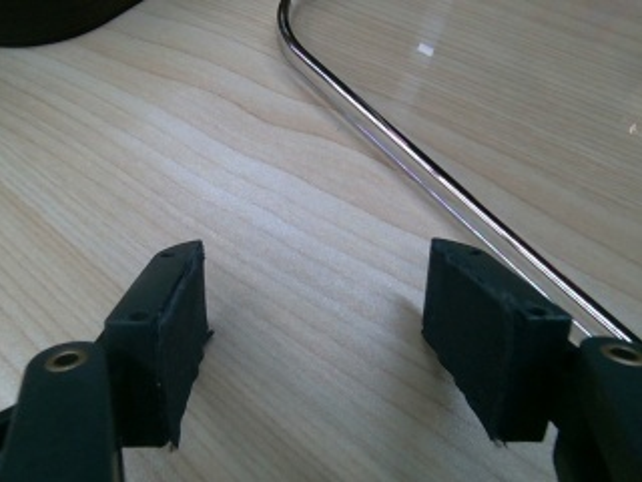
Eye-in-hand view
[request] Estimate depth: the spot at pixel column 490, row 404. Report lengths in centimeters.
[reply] ~7cm
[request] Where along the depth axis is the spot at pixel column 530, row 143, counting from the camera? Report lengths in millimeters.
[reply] ~144mm
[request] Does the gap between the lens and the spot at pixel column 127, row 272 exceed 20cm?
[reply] No
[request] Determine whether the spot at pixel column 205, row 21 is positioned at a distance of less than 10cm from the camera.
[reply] No
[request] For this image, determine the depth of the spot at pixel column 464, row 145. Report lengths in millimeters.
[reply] ~142mm
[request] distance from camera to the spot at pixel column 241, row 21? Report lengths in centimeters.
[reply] ~17cm
